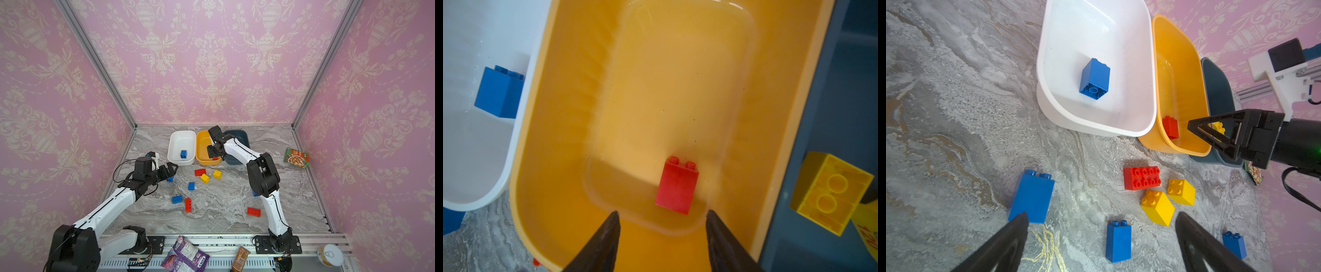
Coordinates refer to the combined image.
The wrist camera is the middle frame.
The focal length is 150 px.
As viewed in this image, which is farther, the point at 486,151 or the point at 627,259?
the point at 486,151

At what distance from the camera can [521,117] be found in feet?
0.342

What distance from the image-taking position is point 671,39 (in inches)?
6.06

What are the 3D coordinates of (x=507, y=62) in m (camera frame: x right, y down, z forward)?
(-0.185, -0.079, 0.183)

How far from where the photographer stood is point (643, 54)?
6.20 inches

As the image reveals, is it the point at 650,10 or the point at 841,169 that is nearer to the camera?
the point at 841,169

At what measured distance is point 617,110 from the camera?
161mm

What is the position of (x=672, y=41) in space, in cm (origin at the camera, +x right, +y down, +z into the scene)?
(1.1, -8.6, 15.4)

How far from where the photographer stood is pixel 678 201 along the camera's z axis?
0.448ft

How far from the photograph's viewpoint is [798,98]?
0.266 ft

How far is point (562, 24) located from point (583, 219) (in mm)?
147

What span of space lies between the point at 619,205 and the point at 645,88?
117 millimetres

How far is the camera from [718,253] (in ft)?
0.222

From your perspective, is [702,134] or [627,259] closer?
[627,259]

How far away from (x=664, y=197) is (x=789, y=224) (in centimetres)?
11.4

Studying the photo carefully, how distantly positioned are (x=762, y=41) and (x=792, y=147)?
0.099m

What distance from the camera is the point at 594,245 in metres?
0.070
